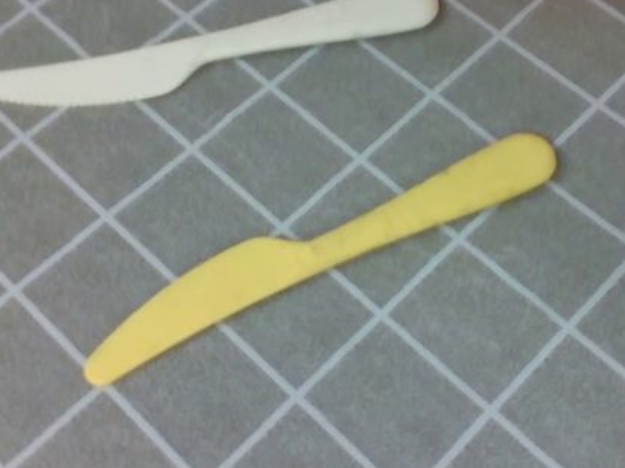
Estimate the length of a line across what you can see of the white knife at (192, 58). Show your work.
True span ~ 17.4 cm
Endpoints: (0, 101), (436, 4)
Apparent span = sqrt((436 - 0)**2 + (101 - 4)**2) = 447 px
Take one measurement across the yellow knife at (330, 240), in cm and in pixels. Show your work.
True span ~ 17.3 cm
Endpoints: (97, 348), (546, 142)
Apparent span = sqrt((546 - 97)**2 + (348 - 142)**2) = 494 px
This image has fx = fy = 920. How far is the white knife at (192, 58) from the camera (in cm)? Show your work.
Distance from the camera = focal length * true span / apparent span = 920 * 17.4 / 447 = 35.8 cm
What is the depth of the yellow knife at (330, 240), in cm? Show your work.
Distance from the camera = focal length * true span / apparent span = 920 * 17.3 / 494 = 32.2 cm
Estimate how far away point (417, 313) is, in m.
0.314
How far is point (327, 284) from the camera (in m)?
0.319
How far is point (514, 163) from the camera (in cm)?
33.4
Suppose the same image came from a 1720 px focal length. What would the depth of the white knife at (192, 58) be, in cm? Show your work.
Distance from the camera = focal length * true span / apparent span = 1720 * 17.4 / 447 = 67.0 cm
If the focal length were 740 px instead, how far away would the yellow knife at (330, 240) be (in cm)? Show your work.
Distance from the camera = focal length * true span / apparent span = 740 * 17.3 / 494 = 25.9 cm
